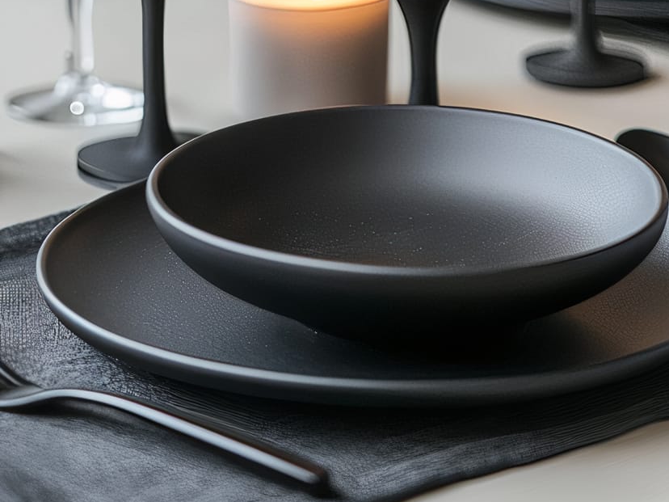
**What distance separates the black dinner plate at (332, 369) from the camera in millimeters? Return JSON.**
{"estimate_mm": 787}

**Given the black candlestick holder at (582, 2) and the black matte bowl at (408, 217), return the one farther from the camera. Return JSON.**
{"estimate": "black candlestick holder"}

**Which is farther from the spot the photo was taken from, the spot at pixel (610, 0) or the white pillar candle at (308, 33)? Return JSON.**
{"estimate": "spot at pixel (610, 0)"}

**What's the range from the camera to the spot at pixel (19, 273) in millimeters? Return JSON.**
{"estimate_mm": 874}

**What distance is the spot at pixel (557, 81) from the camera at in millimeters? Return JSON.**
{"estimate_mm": 1119}

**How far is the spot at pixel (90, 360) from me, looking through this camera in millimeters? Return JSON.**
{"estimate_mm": 811}

